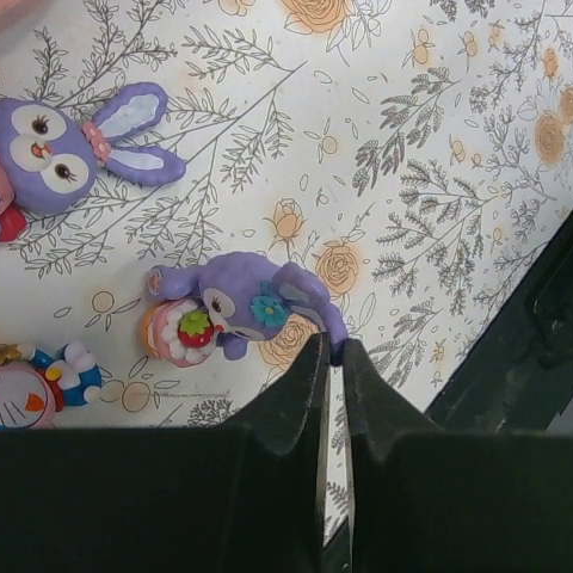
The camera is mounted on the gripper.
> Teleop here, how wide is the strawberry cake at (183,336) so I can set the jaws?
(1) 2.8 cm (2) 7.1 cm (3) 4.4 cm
1
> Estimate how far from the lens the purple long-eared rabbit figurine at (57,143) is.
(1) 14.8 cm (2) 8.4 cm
1
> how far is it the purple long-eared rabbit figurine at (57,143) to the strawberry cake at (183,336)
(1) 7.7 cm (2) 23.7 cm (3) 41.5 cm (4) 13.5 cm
1
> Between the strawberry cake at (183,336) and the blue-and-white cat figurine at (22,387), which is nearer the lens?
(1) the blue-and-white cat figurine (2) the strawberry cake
1
